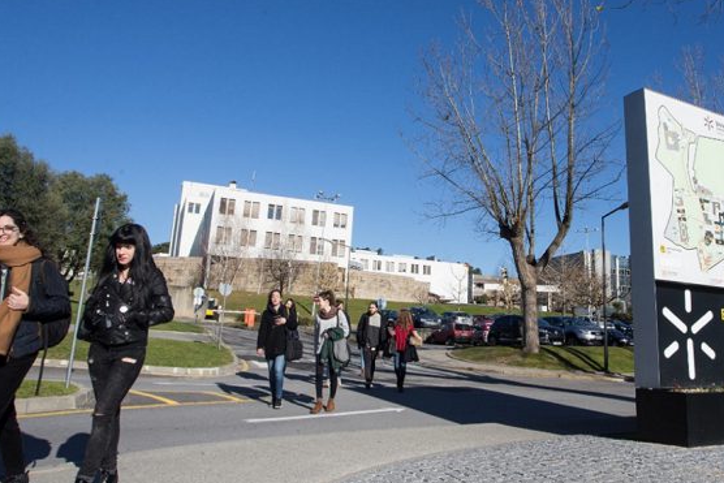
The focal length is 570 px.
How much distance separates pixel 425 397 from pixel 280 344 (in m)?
3.91

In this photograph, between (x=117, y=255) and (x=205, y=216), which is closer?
(x=117, y=255)

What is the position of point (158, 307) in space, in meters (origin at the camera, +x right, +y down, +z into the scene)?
(-1.47, 0.48, 4.12)

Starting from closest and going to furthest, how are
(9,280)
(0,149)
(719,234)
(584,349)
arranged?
(9,280) → (719,234) → (584,349) → (0,149)

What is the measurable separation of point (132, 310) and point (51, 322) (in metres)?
0.54

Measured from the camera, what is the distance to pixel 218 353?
58.3 feet

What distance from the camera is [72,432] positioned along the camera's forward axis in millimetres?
6614

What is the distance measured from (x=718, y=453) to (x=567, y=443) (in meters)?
1.52

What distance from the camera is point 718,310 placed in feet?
25.1

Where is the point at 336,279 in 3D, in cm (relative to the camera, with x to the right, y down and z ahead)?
(-330, 490, 7401)

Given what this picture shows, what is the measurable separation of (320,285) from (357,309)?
724 centimetres

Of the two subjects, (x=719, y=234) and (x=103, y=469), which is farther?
(x=719, y=234)

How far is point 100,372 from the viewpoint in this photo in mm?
3958

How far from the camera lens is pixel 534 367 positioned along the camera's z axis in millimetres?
21082

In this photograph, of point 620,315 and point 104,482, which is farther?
point 620,315

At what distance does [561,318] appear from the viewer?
3778 centimetres

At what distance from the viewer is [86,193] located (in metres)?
52.0

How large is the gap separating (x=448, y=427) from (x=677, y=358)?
9.91 feet

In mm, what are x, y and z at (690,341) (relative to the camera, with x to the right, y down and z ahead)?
(4125, 1262, 7244)

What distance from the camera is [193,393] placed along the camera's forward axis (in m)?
10.4

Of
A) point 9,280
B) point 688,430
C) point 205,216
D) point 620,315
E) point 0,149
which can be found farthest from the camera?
point 205,216

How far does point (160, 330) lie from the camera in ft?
88.4

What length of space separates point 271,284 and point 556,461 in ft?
219
